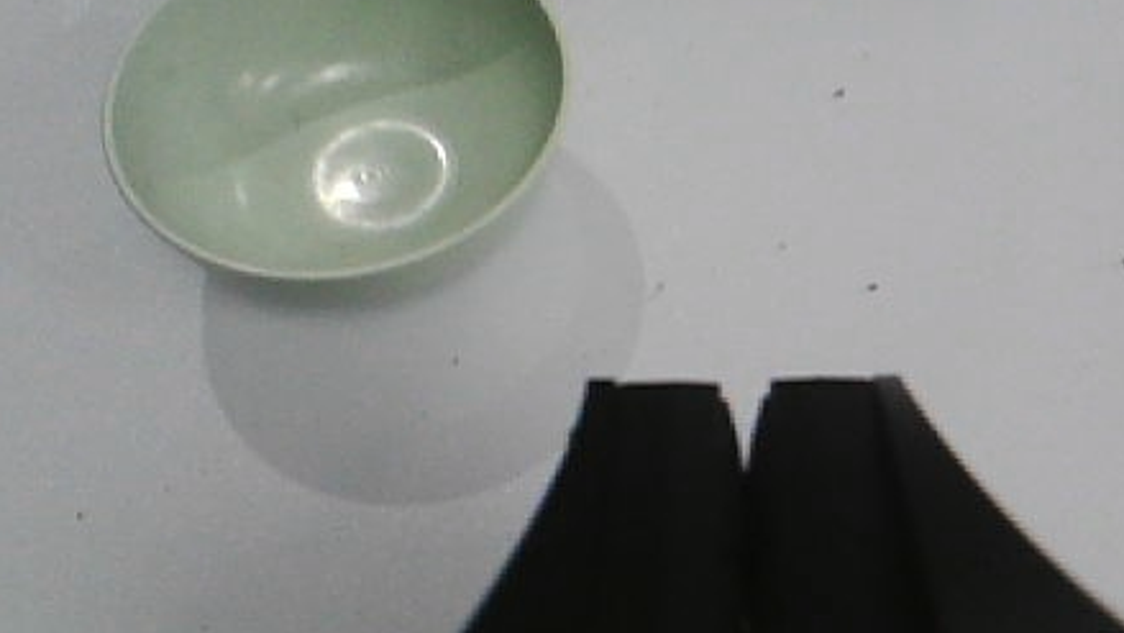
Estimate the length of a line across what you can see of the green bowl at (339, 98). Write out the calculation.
Physical size ≈ 13.6 cm
Edge pixels: (103, 133), (560, 76)
Apparent size = √((560 − 103)² + (133 − 76)²) = 461 px
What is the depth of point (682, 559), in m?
0.088
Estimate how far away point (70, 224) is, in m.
0.415
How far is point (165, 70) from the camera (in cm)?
41.1
